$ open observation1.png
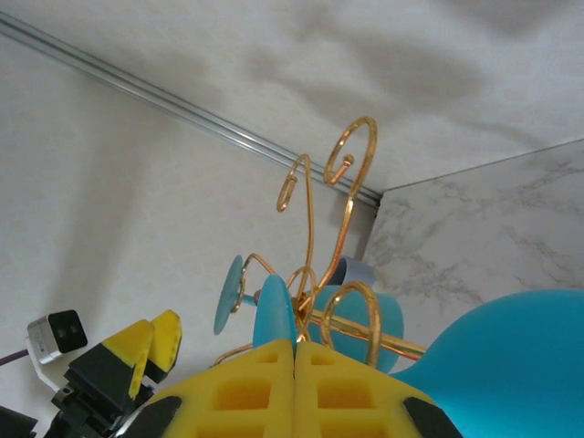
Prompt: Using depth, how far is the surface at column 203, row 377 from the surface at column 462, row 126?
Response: Approximately 52.7 cm.

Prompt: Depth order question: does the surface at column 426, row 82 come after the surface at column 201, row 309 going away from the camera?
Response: no

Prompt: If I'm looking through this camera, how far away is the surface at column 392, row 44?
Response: The camera is 39.5 cm from the surface at column 392, row 44.

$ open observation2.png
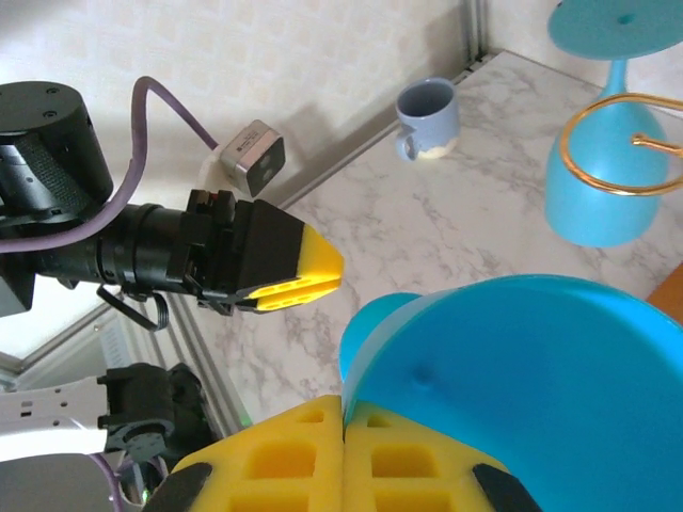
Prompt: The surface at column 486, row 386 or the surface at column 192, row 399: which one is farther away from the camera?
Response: The surface at column 192, row 399 is more distant.

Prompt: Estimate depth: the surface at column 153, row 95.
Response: Roughly 56.2 cm.

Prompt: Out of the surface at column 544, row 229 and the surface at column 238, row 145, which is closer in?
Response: The surface at column 238, row 145 is closer to the camera.

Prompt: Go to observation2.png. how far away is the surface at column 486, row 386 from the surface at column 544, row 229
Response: Somewhere around 48.3 cm.

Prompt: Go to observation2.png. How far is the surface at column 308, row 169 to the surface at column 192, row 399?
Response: Straight line: 45.0 cm.

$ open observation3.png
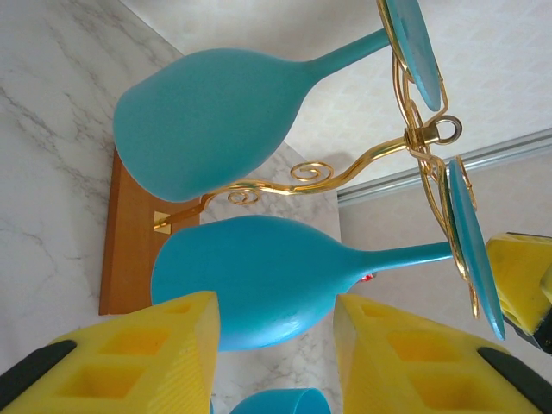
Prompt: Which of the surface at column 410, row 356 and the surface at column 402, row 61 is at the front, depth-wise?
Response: The nearer one is the surface at column 410, row 356.

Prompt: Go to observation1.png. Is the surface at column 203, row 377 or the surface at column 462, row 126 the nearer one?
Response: Going with the surface at column 203, row 377.

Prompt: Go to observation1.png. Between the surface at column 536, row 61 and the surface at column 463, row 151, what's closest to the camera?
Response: the surface at column 536, row 61

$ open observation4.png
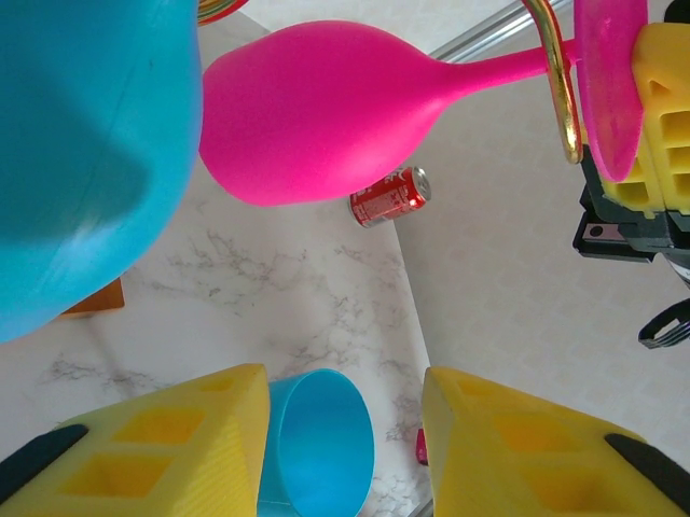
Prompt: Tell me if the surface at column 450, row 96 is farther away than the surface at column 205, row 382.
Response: yes

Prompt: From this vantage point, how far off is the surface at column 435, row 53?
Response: Estimated at 75.9 cm.

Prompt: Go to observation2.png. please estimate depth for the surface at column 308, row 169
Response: About 79.3 cm from the camera.

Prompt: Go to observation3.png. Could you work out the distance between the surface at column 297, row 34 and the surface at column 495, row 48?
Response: I get 31.6 cm.

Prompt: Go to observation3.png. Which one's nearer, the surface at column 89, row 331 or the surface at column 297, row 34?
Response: Pretty sure it's the surface at column 89, row 331.

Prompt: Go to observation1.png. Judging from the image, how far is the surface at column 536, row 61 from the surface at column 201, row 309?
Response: They're about 70.1 cm apart.

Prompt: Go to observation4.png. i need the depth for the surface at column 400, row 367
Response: That's 63.8 cm.

